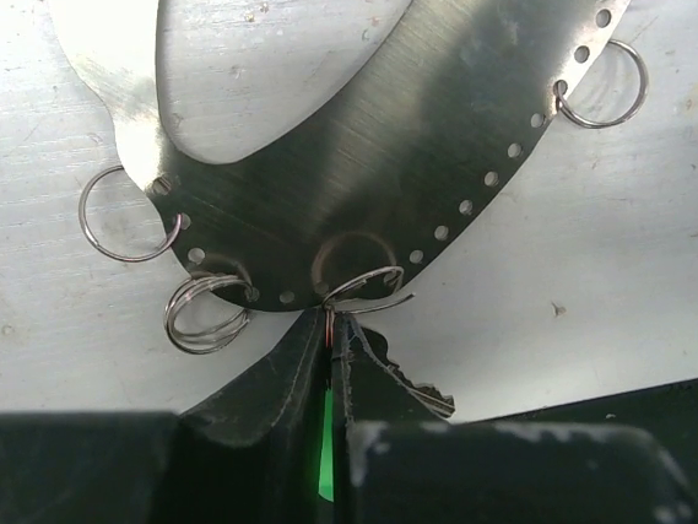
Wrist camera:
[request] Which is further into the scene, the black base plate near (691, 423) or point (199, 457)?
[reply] black base plate near (691, 423)
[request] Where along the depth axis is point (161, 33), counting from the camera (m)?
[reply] 0.119
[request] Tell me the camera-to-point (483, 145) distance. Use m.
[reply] 0.140
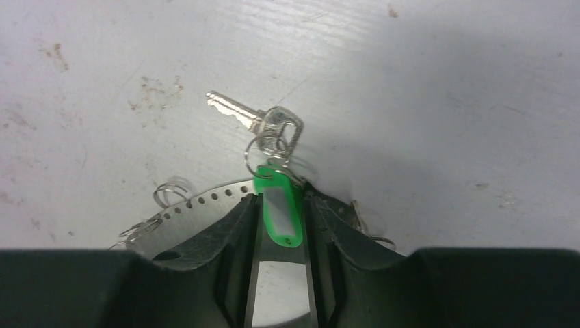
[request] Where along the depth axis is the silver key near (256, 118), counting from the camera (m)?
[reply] 0.154
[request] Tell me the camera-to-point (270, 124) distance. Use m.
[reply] 0.153
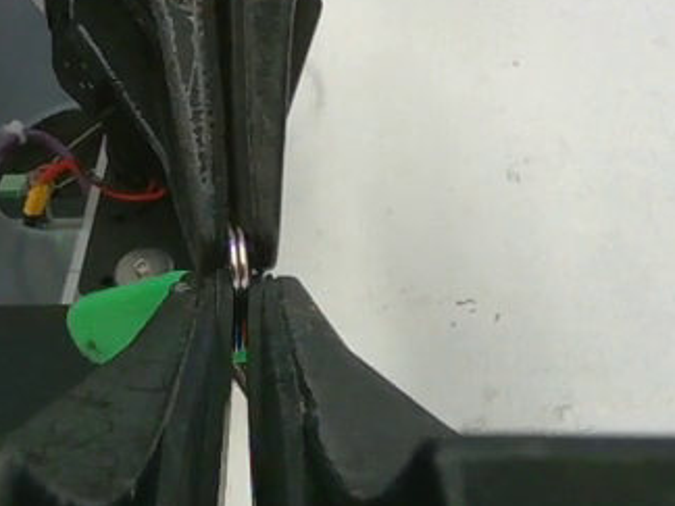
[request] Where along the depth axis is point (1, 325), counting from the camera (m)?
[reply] 0.440
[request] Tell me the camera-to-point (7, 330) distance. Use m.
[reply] 0.438
